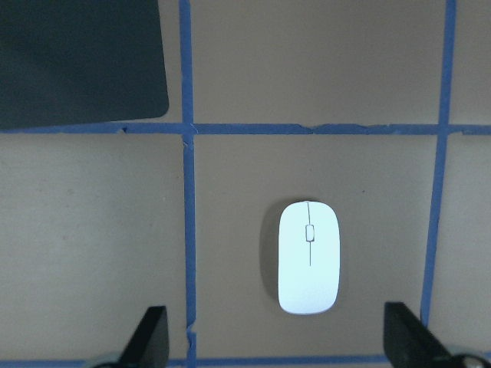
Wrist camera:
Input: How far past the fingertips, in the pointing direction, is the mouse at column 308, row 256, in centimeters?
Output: 16.6 cm
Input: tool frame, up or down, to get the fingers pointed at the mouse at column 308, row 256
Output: Down
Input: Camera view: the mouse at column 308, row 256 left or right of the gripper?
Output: Right
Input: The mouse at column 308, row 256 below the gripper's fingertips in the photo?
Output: No
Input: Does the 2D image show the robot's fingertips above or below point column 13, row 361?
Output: Above
